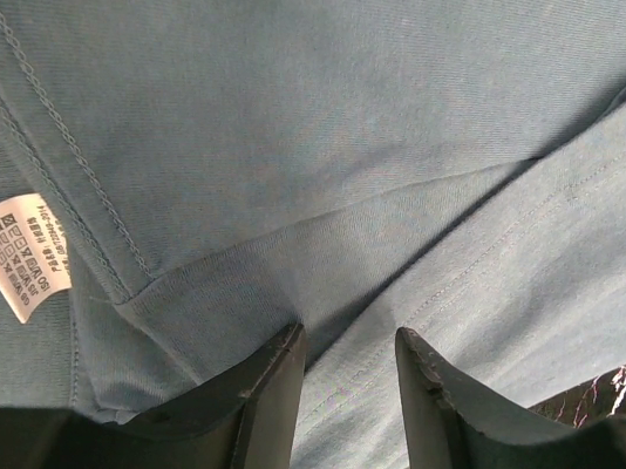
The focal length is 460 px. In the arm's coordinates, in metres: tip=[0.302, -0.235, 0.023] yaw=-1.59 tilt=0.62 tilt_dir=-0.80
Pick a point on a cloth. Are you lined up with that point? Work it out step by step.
Cloth: pixel (356, 168)
Spot straight below the gripper: (328, 320)
Error right in the picture ~ 0.008 m
Error up in the picture ~ 0.052 m
Picture right, in the arm's axes = (cos(yaw), sin(yaw)) = (cos(-1.59), sin(-1.59)) = (-0.019, -1.000)
Picture up, in the arm's axes = (-sin(yaw), cos(yaw)) = (1.000, -0.019)
Move = error right * picture right + error up * picture up = 0.008 * (-0.019, -1.000) + 0.052 * (1.000, -0.019) = (0.052, -0.009) m
Goal = tip + move = (0.302, -0.235) + (0.052, -0.009) = (0.354, -0.244) m
Length of the move = sqrt(0.052**2 + (-0.009)**2) = 0.053 m
Lined up (within 0.02 m)? 0.053 >= 0.02, so no
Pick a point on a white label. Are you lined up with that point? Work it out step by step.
White label: pixel (20, 242)
Spot straight below the gripper: (328, 320)
Error right in the picture ~ -0.082 m
Error up in the picture ~ 0.040 m
Picture right, in the arm's axes = (cos(yaw), sin(yaw)) = (cos(-1.59), sin(-1.59)) = (-0.019, -1.000)
Picture up, in the arm's axes = (-sin(yaw), cos(yaw)) = (1.000, -0.019)
Move = error right * picture right + error up * picture up = -0.082 * (-0.019, -1.000) + 0.040 * (1.000, -0.019) = (0.042, 0.081) m
Goal = tip + move = (0.302, -0.235) + (0.042, 0.081) = (0.344, -0.154) m
Length of the move = sqrt(0.042**2 + 0.081**2) = 0.091 m
Lined up (within 0.02 m)? 0.091 >= 0.02, so no
